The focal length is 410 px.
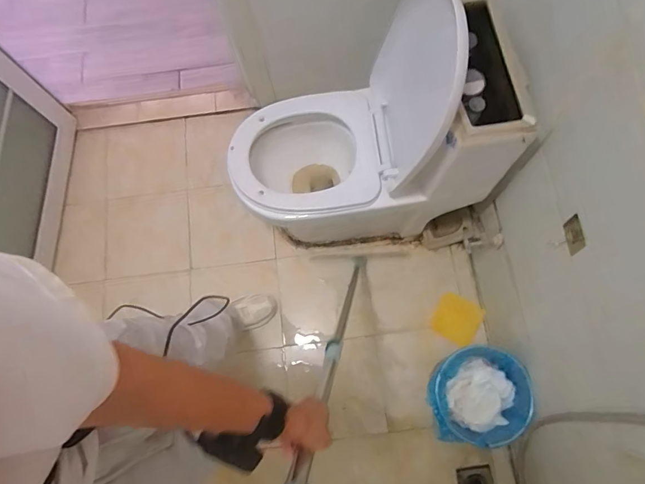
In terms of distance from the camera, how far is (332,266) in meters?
1.376

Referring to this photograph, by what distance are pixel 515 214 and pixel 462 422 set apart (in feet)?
2.162

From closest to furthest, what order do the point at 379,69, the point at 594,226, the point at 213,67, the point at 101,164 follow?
the point at 379,69 → the point at 594,226 → the point at 101,164 → the point at 213,67

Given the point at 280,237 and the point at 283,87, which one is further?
the point at 283,87

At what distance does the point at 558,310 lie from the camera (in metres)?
1.190

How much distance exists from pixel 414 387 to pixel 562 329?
46.6 centimetres

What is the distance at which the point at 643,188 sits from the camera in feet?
3.543

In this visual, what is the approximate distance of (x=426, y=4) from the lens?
0.886 metres

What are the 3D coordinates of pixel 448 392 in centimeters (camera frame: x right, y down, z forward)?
(33.7, 40.1, 106.9)

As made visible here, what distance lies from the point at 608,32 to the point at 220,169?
1207 mm

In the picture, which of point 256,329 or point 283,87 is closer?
point 256,329

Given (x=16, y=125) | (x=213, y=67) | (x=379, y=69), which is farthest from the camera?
(x=213, y=67)

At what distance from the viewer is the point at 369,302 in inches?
53.41

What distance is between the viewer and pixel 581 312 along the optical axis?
45.03 inches

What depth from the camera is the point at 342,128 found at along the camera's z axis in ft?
3.799

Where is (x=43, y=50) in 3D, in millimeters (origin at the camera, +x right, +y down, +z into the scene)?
(-1172, -805, 1785)

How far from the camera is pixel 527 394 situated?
1016 millimetres

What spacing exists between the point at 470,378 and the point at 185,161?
1.205m

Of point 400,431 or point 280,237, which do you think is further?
point 280,237

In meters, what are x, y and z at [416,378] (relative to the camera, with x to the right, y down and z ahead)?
(0.293, 0.424, 1.248)

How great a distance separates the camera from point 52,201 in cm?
142.8

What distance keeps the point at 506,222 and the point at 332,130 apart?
24.92 inches

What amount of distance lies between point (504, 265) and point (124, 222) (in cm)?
129.0
